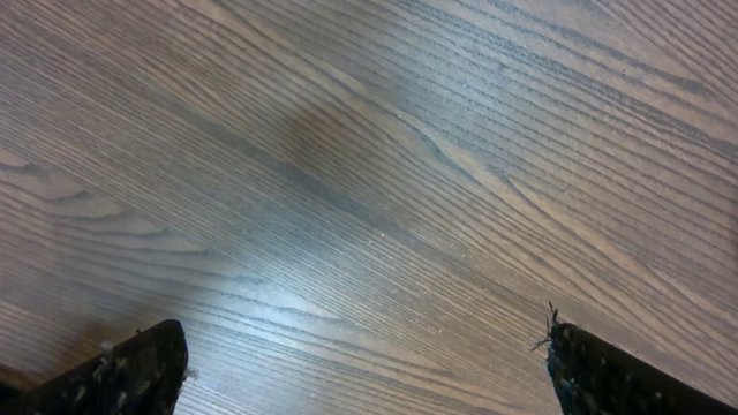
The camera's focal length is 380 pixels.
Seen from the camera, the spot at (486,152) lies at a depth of 10 inches.
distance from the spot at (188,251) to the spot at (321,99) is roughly 6 inches
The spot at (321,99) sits 10 inches from the camera.
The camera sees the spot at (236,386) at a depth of 13 inches.
